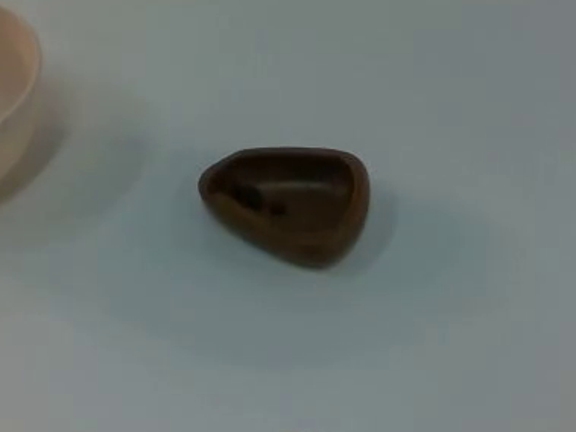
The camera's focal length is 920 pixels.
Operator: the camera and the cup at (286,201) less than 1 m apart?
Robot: yep
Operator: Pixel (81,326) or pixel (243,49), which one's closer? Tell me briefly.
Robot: Looks like pixel (81,326).
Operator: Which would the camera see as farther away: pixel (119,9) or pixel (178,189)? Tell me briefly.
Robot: That would be pixel (119,9).
